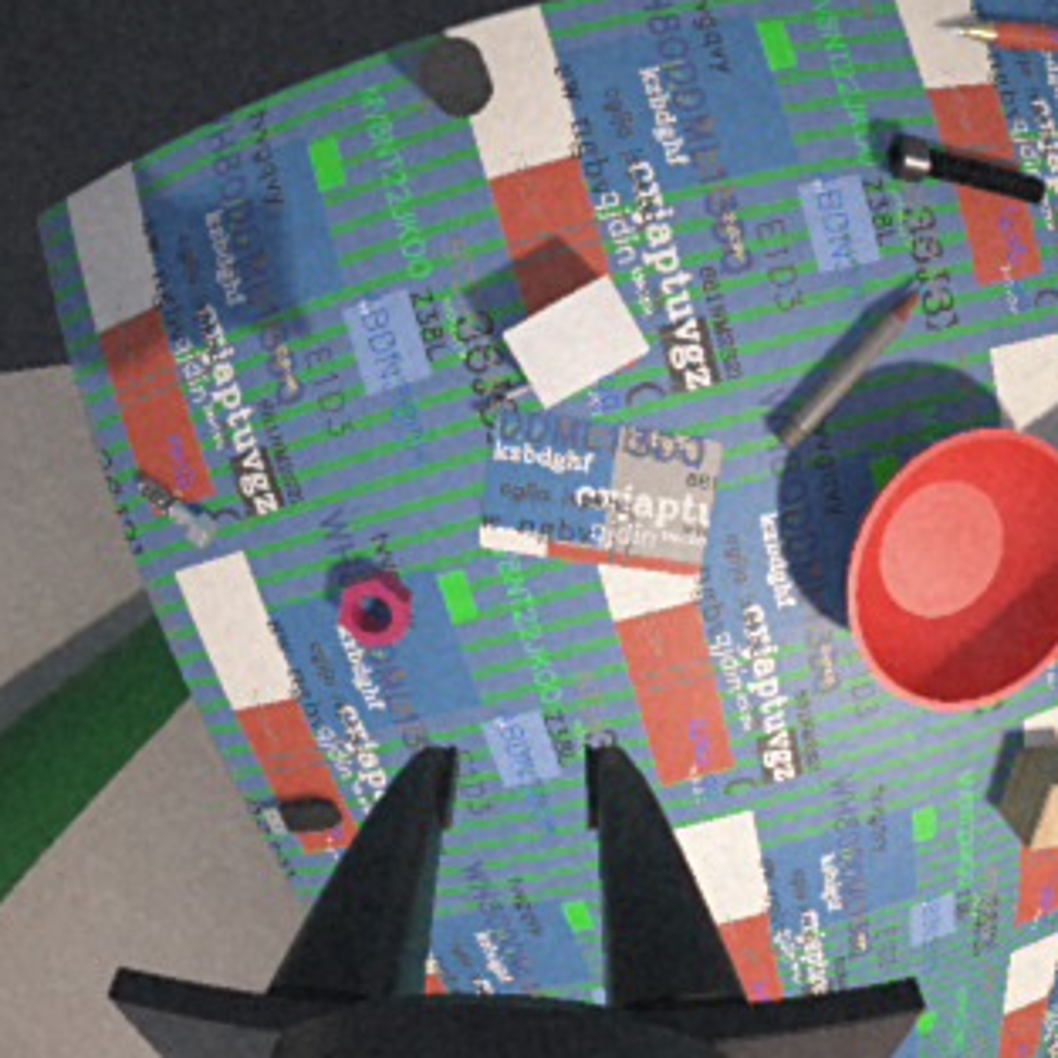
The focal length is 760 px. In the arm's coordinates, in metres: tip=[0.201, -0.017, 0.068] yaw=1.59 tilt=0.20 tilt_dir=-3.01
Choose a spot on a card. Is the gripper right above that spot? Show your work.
Card: pixel (599, 491)
Going straight down, the gripper lands at: (552, 542)
Gap right in the image ≈ 0.018 m
Gap up in the image ≈ 0.020 m
Image right, in the arm's axes = (cos(yaw), sin(yaw)) = (cos(1.59), sin(1.59)) = (-0.019, 1.000)
Image up, in the arm's axes = (-sin(yaw), cos(yaw)) = (-1.000, -0.019)
Move = gap right × image right + gap up × image up = 0.018 × (-0.019, 1.000) + 0.020 × (-1.000, -0.019) = (-0.020, 0.018) m
New position = tip + move = (0.201, -0.017) + (-0.020, 0.018) = (0.181, 0.001) m
Distance to move = √((-0.020)² + 0.018²) = 0.027 m
Lined up (within 0.02 m)? 0.027 ≥ 0.02, so no
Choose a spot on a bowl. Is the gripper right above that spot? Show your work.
Bowl: pixel (971, 569)
Going straight down, the gripper lands at: (552, 542)
Gap right in the image ≈ 0.175 m
Gap up in the image ≈ -0.013 m
Image right, in the arm's axes = (cos(yaw), sin(yaw)) = (cos(1.59), sin(1.59)) = (-0.019, 1.000)
Image up, in the arm's axes = (-sin(yaw), cos(yaw)) = (-1.000, -0.019)
Move = gap right × image right + gap up × image up = 0.175 × (-0.019, 1.000) + (-0.013) × (-1.000, -0.019) = (0.010, 0.175) m
New position = tip + move = (0.201, -0.017) + (0.010, 0.175) = (0.211, 0.158) m
Distance to move = √(0.010² + 0.175²) = 0.175 m
Lined up (within 0.02 m)? 0.175 ≥ 0.02, so no
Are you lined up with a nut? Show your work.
Nut: pixel (363, 620)
Going straight down, the gripper lands at: (552, 542)
Gap right in the image ≈ -0.077 m
Gap up in the image ≈ -0.031 m
Image right, in the arm's axes = (cos(yaw), sin(yaw)) = (cos(1.59), sin(1.59)) = (-0.019, 1.000)
Image up, in the arm's axes = (-sin(yaw), cos(yaw)) = (-1.000, -0.019)
Move = gap right × image right + gap up × image up = -0.077 × (-0.019, 1.000) + (-0.031) × (-1.000, -0.019) = (0.032, -0.076) m
New position = tip + move = (0.201, -0.017) + (0.032, -0.076) = (0.233, -0.093) m
Distance to move = √(0.032² + (-0.076)²) = 0.082 m
Lined up (within 0.02 m)? 0.082 ≥ 0.02, so no
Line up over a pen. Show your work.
Pen: pixel (846, 370)
Going straight down, the gripper lands at: (552, 542)
Gap right in the image ≈ 0.109 m
Gap up in the image ≈ 0.067 m
Image right, in the arm's axes = (cos(yaw), sin(yaw)) = (cos(1.59), sin(1.59)) = (-0.019, 1.000)
Image up, in the arm's axes = (-sin(yaw), cos(yaw)) = (-1.000, -0.019)
Move = gap right × image right + gap up × image up = 0.109 × (-0.019, 1.000) + 0.067 × (-1.000, -0.019) = (-0.069, 0.108) m
New position = tip + move = (0.201, -0.017) + (-0.069, 0.108) = (0.132, 0.091) m
Distance to move = √((-0.069)² + 0.108²) = 0.128 m
Lined up already (within 0.02 m)? 0.128 ≥ 0.02, so no
